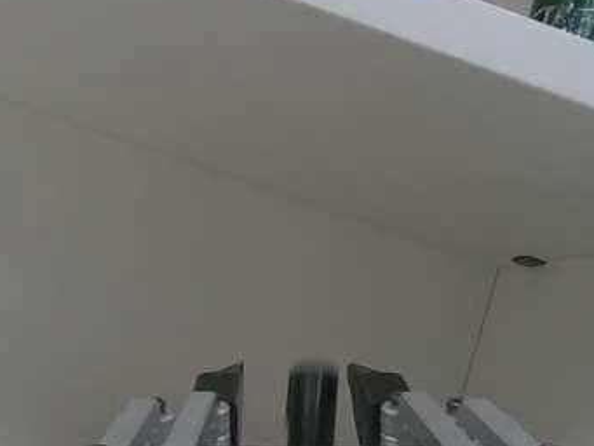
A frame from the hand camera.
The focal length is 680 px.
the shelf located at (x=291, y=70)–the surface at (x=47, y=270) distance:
0.232 m
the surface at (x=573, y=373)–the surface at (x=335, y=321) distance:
0.143 m
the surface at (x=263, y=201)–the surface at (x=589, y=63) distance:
0.246 m
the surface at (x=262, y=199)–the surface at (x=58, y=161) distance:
0.121 m
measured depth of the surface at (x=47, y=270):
0.385 m
